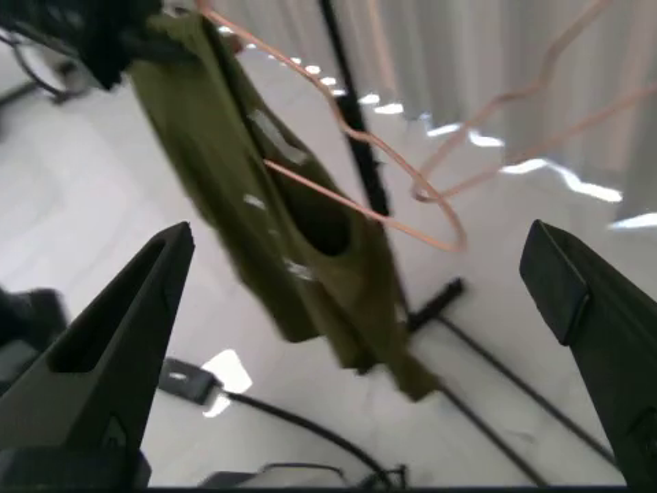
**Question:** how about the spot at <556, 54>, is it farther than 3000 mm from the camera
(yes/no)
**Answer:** No

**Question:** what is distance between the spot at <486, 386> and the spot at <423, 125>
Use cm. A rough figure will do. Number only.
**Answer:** 115

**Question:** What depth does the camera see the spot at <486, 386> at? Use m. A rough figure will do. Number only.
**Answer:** 1.10

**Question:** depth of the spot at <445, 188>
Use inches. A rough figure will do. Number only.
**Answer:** 63

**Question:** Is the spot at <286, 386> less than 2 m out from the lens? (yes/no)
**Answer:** Yes

